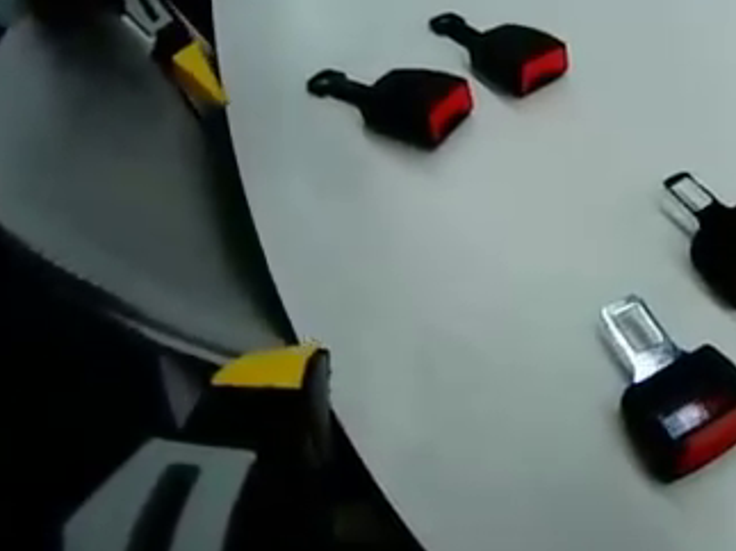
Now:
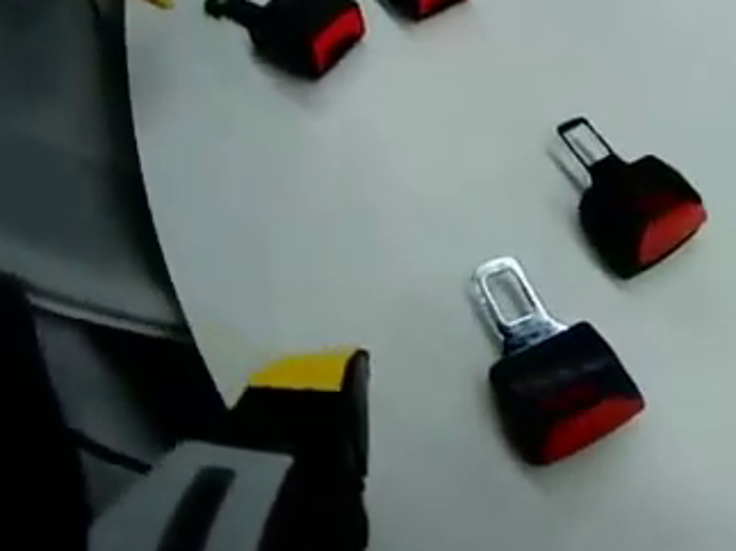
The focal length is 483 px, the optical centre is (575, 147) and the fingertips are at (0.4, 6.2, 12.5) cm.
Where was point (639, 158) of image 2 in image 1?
out of view
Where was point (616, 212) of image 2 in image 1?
[724, 251]
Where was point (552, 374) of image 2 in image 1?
[678, 394]
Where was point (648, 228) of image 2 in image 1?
out of view
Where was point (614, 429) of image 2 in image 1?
out of view
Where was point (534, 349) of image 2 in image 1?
[661, 373]
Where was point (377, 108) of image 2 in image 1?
[491, 175]
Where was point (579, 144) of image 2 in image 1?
[685, 195]
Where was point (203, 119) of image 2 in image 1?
[322, 189]
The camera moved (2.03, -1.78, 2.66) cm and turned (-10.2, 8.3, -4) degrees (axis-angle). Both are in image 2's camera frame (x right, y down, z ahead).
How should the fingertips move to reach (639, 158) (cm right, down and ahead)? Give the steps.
In image 1: out of view, so can't triangulate
Estimated depth ≈ 24.6 cm
Right of the camera = (x - centre x) × depth / focal length = (639 - 575) × 24.6 / 483 = 3.3 cm
Down from the camera = (y - centre y) × depth / focal length = (158 - 147) × 24.6 / 483 = 0.6 cm
Offset = (right, down, depth) - fingertips = (3.3, 0.6, 24.6) - (0.4, 6.2, 12.5) = (2.9, -5.6, 12.1) cm
Between the fingers? no
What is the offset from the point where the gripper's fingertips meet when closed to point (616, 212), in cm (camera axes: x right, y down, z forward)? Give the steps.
In image 1: (724, 251)
Lens distortion: too large to triangulate
Estimated depth ≈ 21.9 cm
Right of the camera = (x - centre x) × depth / focal length = (616 - 575) × 21.9 / 483 = 1.9 cm
Down from the camera = (y - centre y) × depth / focal length = (212 - 147) × 21.9 / 483 = 2.9 cm
Offset = (right, down, depth) - fingertips = (1.9, 2.9, 21.9) - (0.4, 6.2, 12.5) = (1.5, -3.3, 9.4) cm
Between the fingers? no
